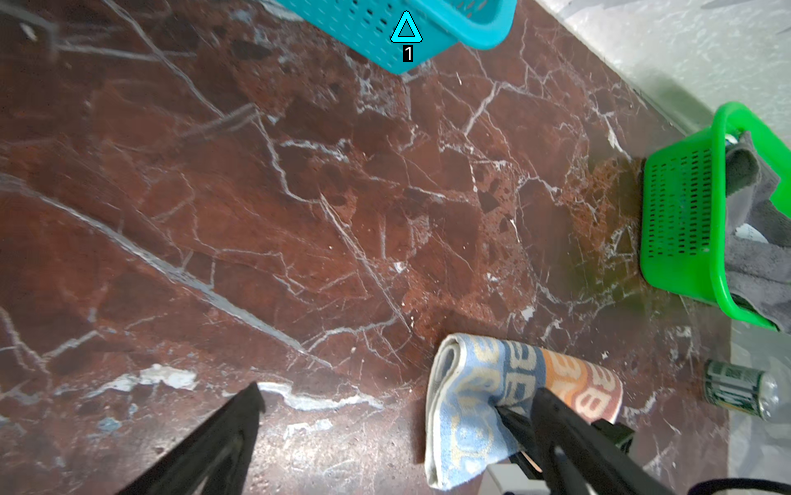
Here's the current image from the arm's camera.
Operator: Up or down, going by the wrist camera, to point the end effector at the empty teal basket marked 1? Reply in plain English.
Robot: To line up on the empty teal basket marked 1, the camera view shows the gripper should go up.
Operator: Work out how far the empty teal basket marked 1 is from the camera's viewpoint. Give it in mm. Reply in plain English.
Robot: The camera sees the empty teal basket marked 1 at a depth of 197 millimetres.
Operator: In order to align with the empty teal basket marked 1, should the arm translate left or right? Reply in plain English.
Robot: To grasp the empty teal basket marked 1, the jaws have to slide right.
